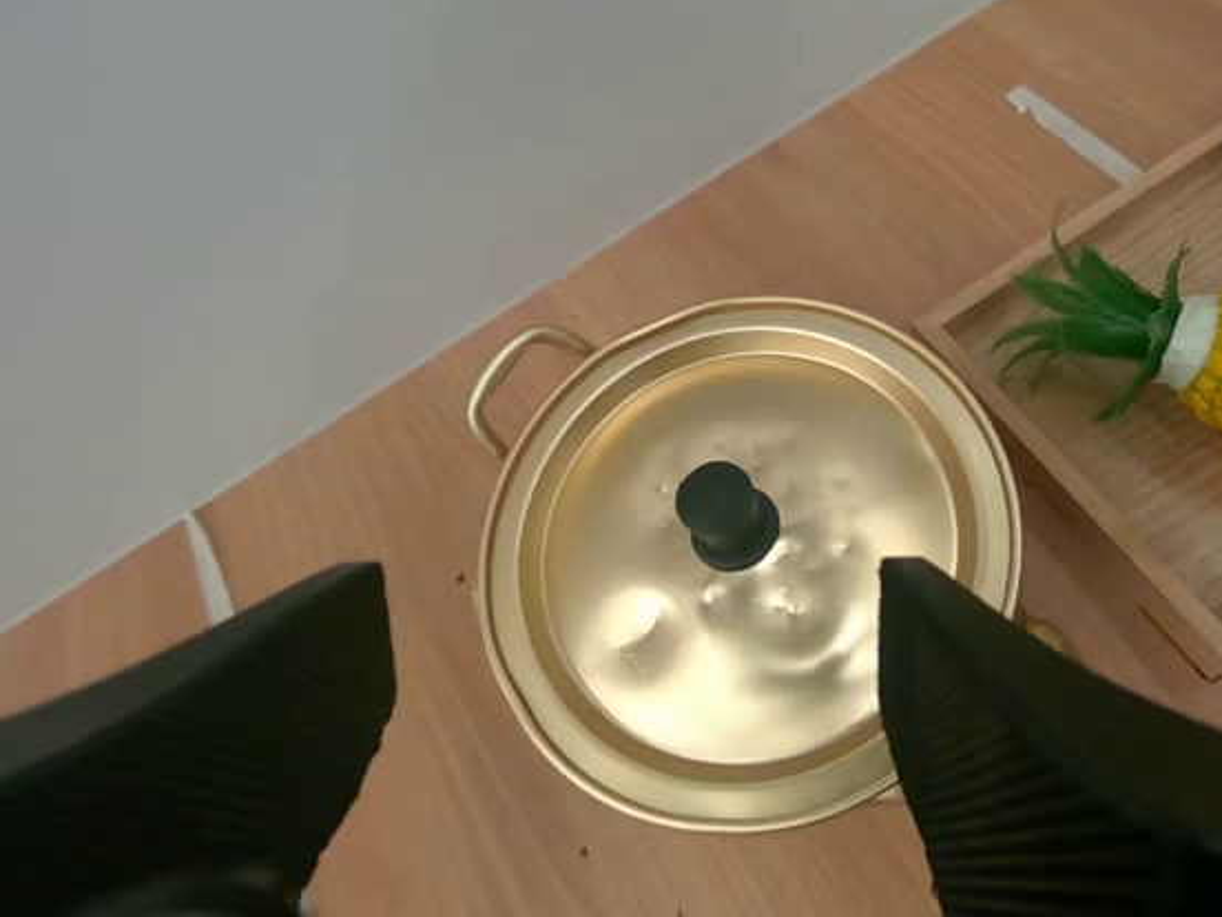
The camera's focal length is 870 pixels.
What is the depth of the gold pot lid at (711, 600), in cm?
26.6
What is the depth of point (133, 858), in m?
0.070
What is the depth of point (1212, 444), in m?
0.308
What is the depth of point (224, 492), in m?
0.416
